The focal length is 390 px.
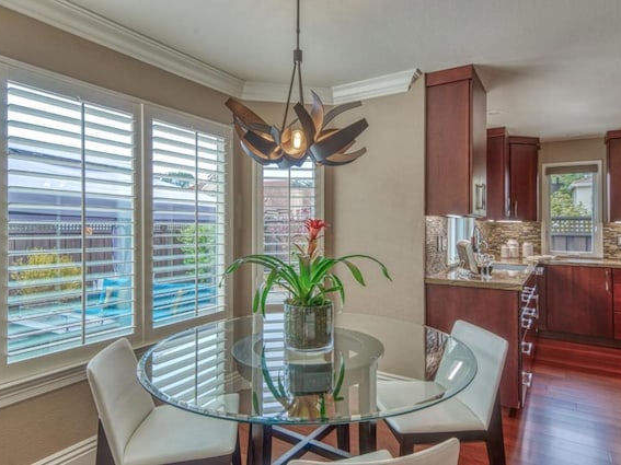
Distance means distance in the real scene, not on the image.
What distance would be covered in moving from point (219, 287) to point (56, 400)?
1.24m

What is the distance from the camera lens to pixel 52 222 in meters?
2.01

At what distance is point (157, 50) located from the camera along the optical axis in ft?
8.30

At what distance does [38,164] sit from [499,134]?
4.54m

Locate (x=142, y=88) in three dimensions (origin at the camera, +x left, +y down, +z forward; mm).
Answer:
(1087, -939, 2528)

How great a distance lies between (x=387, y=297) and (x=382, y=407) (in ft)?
5.52

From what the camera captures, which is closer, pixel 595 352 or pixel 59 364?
pixel 59 364

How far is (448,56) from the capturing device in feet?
8.79

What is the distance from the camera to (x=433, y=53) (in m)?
2.64

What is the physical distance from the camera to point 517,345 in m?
2.76

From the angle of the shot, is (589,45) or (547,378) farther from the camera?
(547,378)

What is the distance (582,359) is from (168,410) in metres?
4.09

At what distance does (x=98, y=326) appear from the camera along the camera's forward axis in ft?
7.32

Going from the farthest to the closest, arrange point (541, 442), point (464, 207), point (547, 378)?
point (547, 378) > point (464, 207) > point (541, 442)

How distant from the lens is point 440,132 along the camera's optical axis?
9.82ft

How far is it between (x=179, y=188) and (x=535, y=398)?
317 cm

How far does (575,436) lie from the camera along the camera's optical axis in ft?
8.16

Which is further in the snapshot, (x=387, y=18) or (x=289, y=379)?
(x=387, y=18)

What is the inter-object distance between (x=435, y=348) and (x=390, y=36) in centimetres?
188

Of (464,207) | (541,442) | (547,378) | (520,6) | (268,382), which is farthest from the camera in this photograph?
(547,378)

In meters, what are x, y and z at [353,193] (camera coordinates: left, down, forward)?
(-0.37, -0.34, 3.34)

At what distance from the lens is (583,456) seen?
2.27 metres

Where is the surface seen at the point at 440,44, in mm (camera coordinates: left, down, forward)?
(-849, -1225, 2500)
